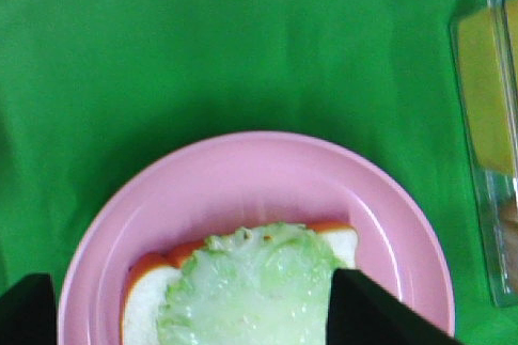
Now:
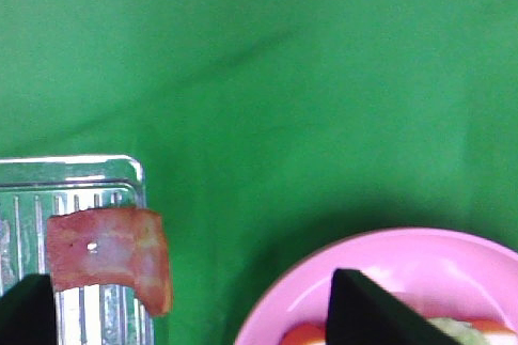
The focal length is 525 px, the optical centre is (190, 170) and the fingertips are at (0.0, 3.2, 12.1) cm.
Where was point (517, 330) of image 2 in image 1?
[357, 227]
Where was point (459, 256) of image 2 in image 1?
[292, 156]
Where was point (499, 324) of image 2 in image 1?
[341, 221]
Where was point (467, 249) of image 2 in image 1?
[297, 149]
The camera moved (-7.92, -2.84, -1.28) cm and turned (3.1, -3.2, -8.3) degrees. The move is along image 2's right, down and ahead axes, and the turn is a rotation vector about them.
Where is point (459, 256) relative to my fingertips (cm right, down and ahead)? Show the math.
Match in image 1: (292, 156)
Lens distortion: small
With the camera's turn undone = (292, 156) rotated by (-3.1, 3.2, 8.3) degrees = (322, 202)
Disparity in x = 322 − 459 = -137 px
Pixels from centre = 322 − 190 = 132 px
Depth = (focal length × move right − pixels from centre × move ahead) / disparity = (525 × (-7.92) − 132 × (-1.28)) / (-137) = (-4158 − (-168.96)) / (-137) = -3989.04 / (-137) = 29.1 cm
Right of the camera = (x − centre x) × depth / focal length = (459 − 190) × 29.1 / 525 = 14.9 cm
Down from the camera = (y − centre y) × depth / focal length = (256 − 170) × 29.1 / 525 = 4.8 cm
Offset = (right, down, depth) − fingertips = (14.9, 4.8, 29.1) − (0.0, 3.2, 12.1) = (14.9, 1.6, 17.0) cm
Would the fingertips close on that exact spot? no
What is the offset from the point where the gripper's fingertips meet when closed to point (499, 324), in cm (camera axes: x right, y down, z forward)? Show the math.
Match in image 1: (341, 221)
Lens distortion: small
With the camera's turn undone = (341, 221) rotated by (-3.1, 3.2, 8.3) degrees = (363, 275)
Disparity in x = 363 − 499 = -136 px
Pixels from centre = 363 − 190 = 173 px
Depth = (focal length × move right − pixels from centre × move ahead) / disparity = (525 × (-7.92) − 173 × (-1.28)) / (-136) = (-4158 − (-221.44)) / (-136) = -3936.56 / (-136) = 28.9 cm
Right of the camera ≈ 16.7 cm
Down from the camera ≈ 8.4 cm
Offset = (right, down, depth) − fingertips = (16.7, 8.4, 28.9) − (0.0, 3.2, 12.1) = (16.7, 5.2, 16.8) cm
Would the fingertips close on that exact spot? no
